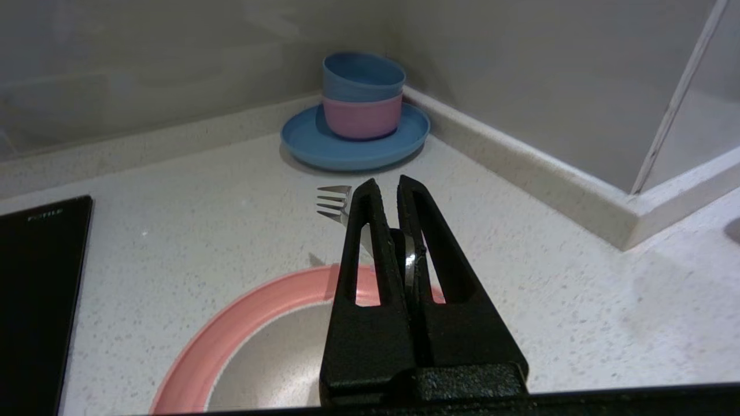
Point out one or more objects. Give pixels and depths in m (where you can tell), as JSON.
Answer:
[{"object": "black cooktop", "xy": [34, 289], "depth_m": 0.301}, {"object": "pink plate", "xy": [243, 323], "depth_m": 0.233}, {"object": "metal fork", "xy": [335, 199]}]

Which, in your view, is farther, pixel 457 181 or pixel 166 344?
pixel 457 181

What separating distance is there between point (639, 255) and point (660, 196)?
52 millimetres

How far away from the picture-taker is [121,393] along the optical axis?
235 millimetres

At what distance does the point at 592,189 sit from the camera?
0.313 metres

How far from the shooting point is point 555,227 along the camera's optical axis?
0.325 meters

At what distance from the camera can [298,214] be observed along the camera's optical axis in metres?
0.367

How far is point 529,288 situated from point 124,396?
280 millimetres

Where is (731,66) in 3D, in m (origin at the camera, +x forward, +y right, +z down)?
(0.258, 0.254, -0.102)

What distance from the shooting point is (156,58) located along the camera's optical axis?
1.465ft

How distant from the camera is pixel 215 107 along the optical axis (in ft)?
1.651

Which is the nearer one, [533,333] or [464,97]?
[533,333]

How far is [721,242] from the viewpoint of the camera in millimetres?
295

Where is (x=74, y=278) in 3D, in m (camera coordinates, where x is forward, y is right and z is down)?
(0.309, -0.239, 0.053)

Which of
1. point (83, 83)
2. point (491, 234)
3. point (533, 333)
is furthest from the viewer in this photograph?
point (83, 83)

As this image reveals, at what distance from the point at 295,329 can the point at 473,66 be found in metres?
0.352

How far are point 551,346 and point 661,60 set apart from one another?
0.210 metres

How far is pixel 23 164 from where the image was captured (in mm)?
429
